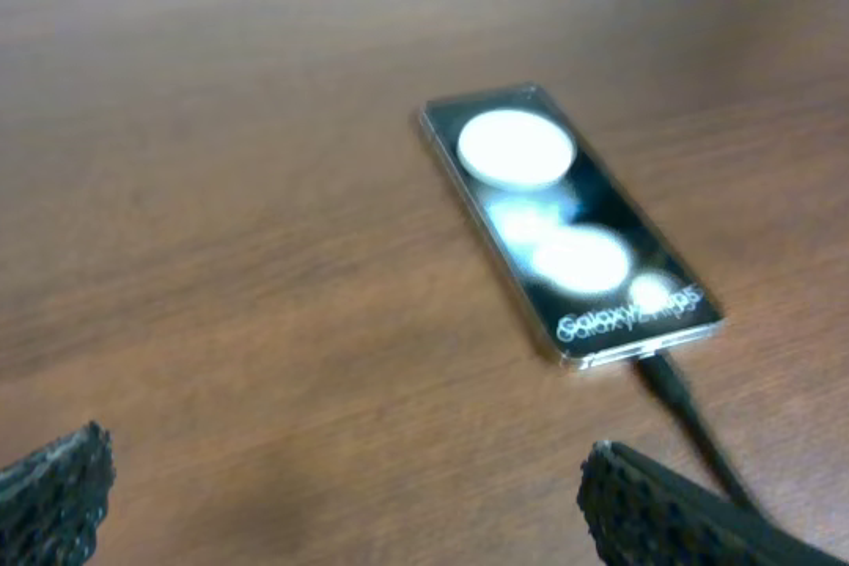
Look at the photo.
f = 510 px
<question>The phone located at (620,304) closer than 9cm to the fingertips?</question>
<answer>No</answer>
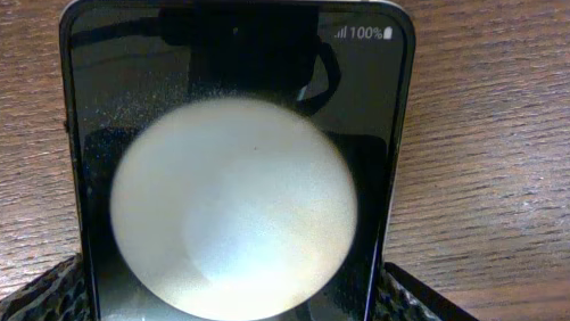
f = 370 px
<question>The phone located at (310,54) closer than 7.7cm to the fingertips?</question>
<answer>Yes</answer>
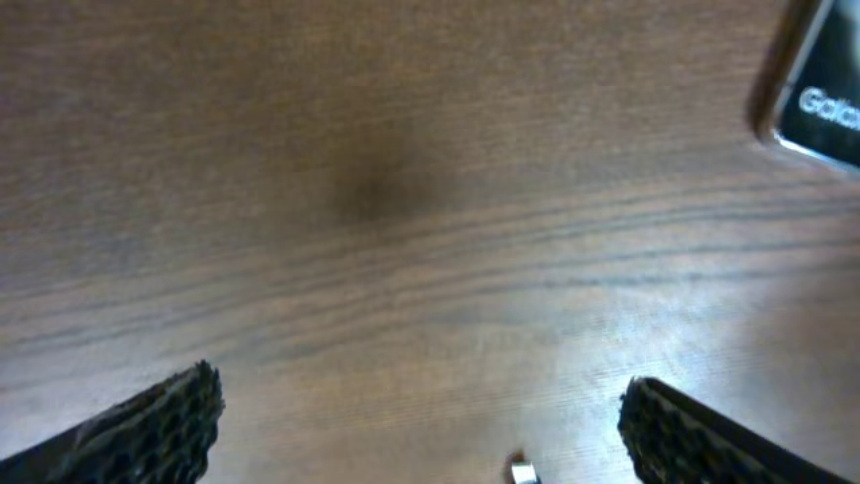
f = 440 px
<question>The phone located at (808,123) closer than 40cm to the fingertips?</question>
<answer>Yes</answer>
